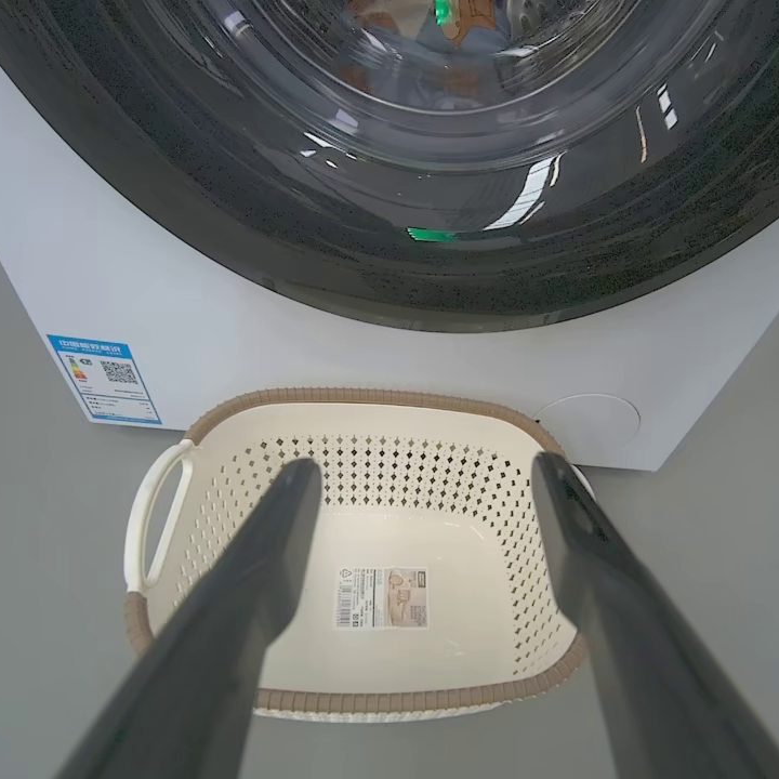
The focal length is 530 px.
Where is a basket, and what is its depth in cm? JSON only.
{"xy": [426, 636], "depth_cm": 42.0}
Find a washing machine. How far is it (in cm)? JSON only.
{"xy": [493, 201], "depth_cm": 31.0}
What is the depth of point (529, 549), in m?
0.417
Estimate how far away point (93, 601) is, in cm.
41.1
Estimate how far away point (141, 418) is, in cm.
49.6
